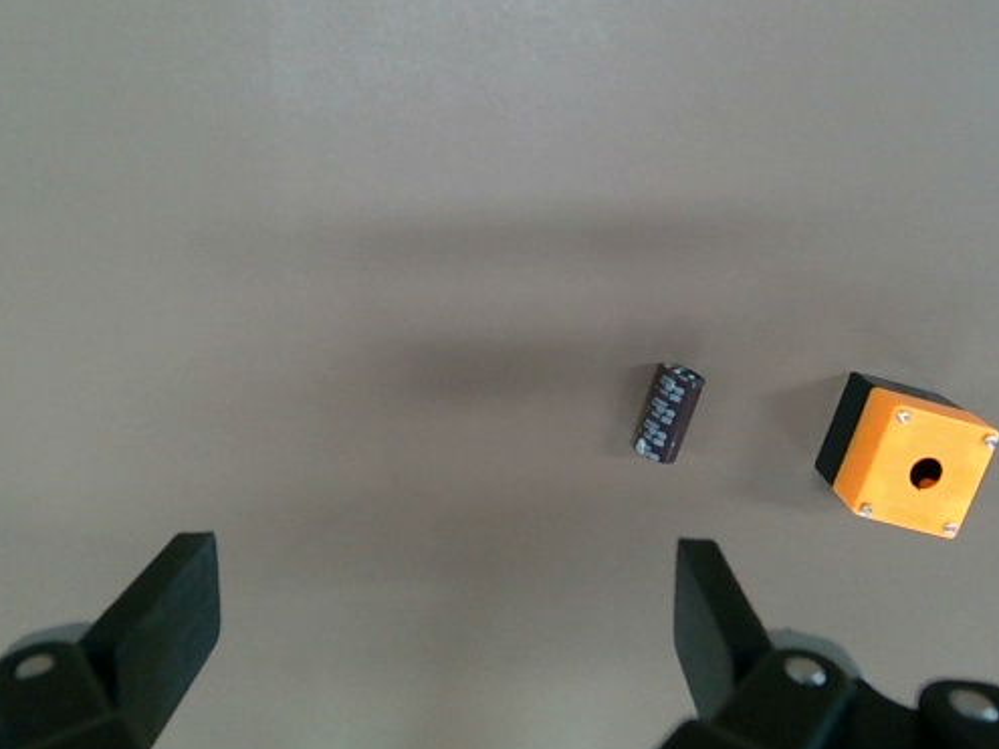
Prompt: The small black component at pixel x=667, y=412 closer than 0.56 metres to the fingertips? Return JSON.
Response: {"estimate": true}

